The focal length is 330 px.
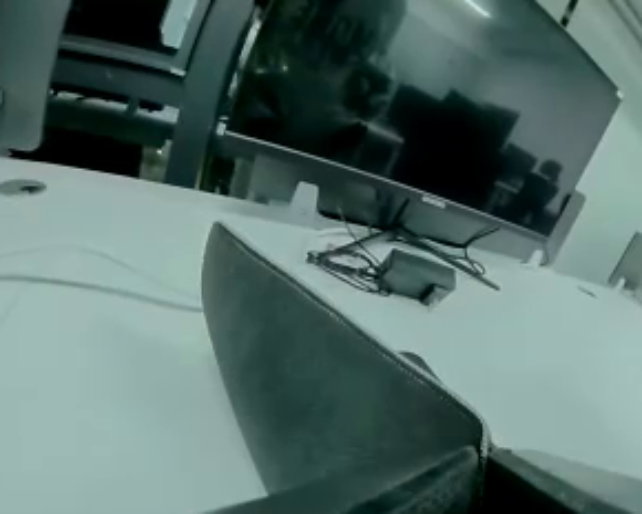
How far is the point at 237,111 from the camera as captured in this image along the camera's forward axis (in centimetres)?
40.5

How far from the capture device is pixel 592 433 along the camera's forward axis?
0.713 ft

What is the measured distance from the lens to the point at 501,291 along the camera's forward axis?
1.721 ft

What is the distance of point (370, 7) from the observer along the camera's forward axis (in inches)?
14.31

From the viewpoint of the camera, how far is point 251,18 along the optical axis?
707 mm

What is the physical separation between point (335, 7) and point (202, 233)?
29.9 centimetres

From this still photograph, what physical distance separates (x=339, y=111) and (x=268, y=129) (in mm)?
88

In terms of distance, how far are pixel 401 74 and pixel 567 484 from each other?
1.507ft

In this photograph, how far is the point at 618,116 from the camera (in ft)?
2.942

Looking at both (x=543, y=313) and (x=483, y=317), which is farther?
(x=543, y=313)

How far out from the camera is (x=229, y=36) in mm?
719

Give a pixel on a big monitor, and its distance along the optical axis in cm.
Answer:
(426, 94), 42.1 cm

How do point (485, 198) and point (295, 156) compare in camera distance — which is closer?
point (295, 156)

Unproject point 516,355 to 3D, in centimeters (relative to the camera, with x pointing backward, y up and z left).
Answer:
(-33.0, -11.6, -22.0)

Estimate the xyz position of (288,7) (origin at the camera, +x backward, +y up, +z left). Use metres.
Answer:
(-0.356, 0.276, 0.057)

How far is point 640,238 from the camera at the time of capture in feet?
2.677

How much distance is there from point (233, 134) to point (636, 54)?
4.683 ft

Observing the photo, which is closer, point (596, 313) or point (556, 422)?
point (556, 422)
